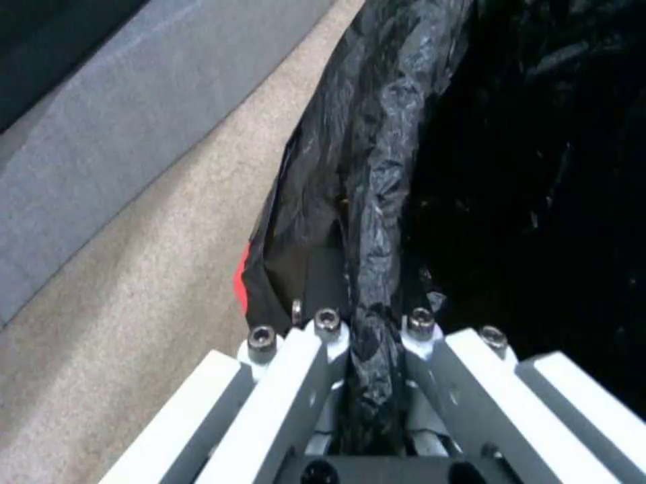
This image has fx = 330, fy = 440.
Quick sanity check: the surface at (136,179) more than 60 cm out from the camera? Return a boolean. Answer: false
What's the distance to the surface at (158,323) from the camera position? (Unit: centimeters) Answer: 43.9 cm
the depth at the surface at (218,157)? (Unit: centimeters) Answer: 56.0 cm
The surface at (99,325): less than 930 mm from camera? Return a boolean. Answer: true
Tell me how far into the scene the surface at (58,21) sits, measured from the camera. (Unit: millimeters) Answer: 321 mm
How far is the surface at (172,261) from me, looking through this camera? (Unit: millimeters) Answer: 477 mm
